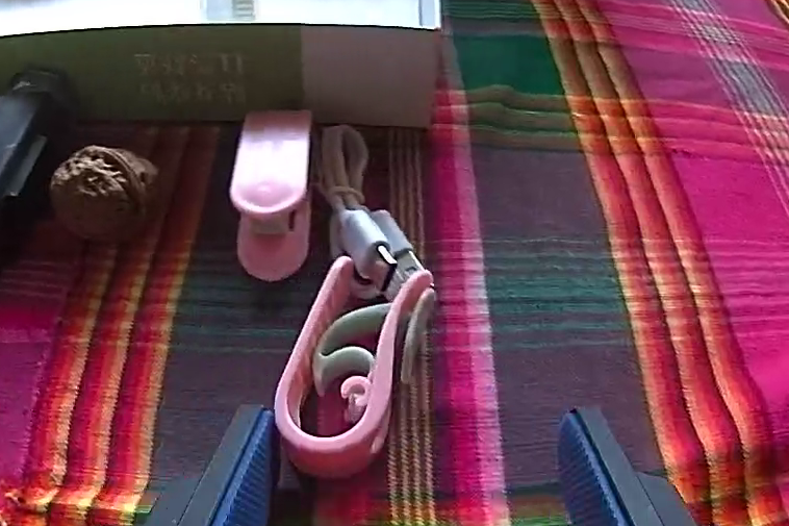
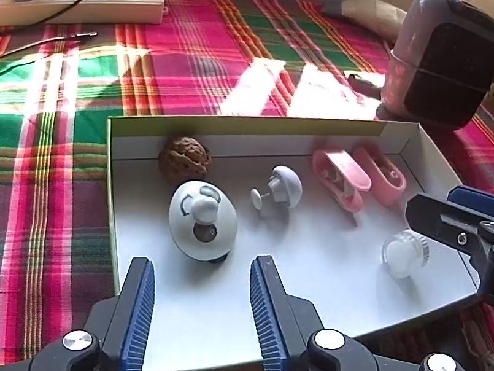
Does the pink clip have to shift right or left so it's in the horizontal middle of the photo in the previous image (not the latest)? right
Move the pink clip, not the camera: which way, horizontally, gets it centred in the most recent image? left
